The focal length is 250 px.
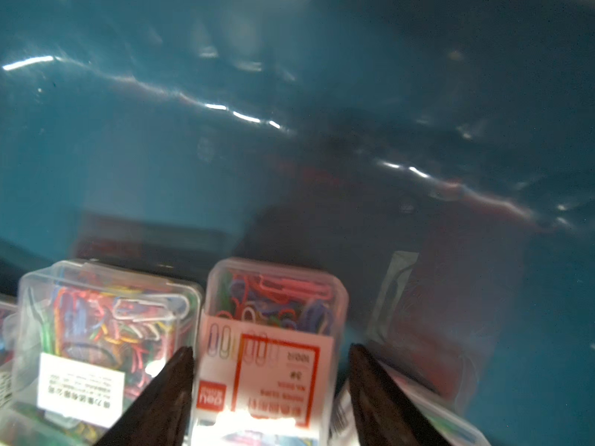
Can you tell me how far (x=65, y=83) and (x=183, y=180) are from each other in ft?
0.211

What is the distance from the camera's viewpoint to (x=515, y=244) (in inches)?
4.76

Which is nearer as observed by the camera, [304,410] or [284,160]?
[304,410]

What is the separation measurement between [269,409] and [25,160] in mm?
147

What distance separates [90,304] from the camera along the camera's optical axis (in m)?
0.089

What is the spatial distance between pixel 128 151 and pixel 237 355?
94mm

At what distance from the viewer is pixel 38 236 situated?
0.108 m

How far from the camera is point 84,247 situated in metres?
0.110

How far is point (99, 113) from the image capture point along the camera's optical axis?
0.102 meters

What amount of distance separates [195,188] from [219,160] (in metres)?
0.017

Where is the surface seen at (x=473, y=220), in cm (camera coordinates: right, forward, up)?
(7.6, 11.9, 0.1)

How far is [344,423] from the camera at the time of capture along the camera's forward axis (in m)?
0.101

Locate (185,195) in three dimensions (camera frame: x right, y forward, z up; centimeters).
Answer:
(-5.2, 11.0, 1.2)

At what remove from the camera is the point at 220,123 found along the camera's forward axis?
0.106 metres

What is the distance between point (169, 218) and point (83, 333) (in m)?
0.053

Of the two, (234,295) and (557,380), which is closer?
(234,295)

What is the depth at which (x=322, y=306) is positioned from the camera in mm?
96

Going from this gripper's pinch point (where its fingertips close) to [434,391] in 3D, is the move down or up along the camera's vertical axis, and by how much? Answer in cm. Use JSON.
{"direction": "down", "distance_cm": 2.4}

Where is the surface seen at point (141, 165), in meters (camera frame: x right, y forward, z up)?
(-0.072, 0.107, 0.025)

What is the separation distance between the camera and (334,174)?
4.49 inches

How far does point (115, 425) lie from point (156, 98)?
4.24 inches

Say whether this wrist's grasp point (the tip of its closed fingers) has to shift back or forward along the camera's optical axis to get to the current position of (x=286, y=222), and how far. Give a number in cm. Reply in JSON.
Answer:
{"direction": "forward", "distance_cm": 2.0}

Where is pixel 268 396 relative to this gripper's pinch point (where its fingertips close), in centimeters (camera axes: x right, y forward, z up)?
(-0.1, -0.6, -0.9)

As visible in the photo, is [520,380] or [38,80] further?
[520,380]

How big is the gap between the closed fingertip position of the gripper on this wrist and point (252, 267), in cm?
3.4
